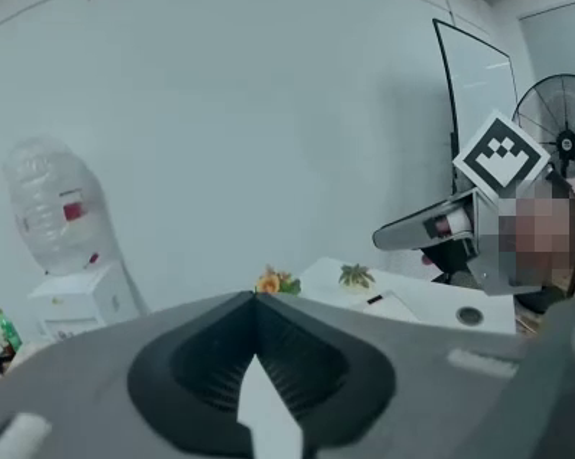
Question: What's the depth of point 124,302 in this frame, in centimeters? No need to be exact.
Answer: Its depth is about 76 cm.

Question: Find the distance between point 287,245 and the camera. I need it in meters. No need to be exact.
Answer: Roughly 1.05 m.

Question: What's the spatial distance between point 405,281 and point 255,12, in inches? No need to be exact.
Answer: Straight line: 47 in.

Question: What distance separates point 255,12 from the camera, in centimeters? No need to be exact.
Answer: It's roughly 66 cm from the lens.

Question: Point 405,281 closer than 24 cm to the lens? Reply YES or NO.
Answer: NO

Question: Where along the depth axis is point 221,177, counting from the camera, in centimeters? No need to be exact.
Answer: That's 85 cm.

